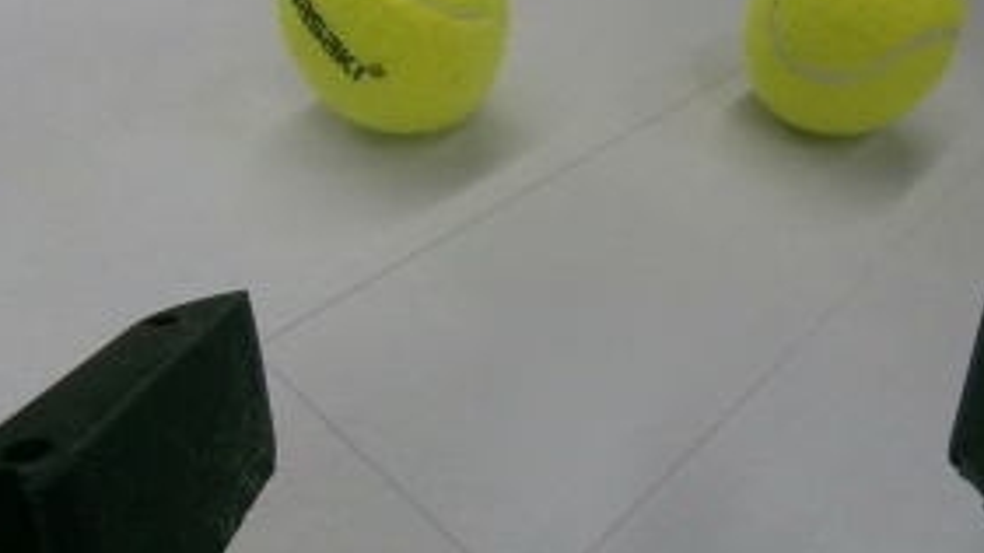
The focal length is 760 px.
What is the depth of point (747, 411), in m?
0.174
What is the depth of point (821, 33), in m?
0.219
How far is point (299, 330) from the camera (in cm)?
17.7
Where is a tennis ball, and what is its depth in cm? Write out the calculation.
Position in the image: (397, 33)
Endpoints: (292, 52), (502, 52)
Apparent span = 502 - 292 = 210 px
Real span ~ 5.8 cm
Depth = focal length * real span / apparent span = 760 * 5.8 / 210 = 21.0 cm
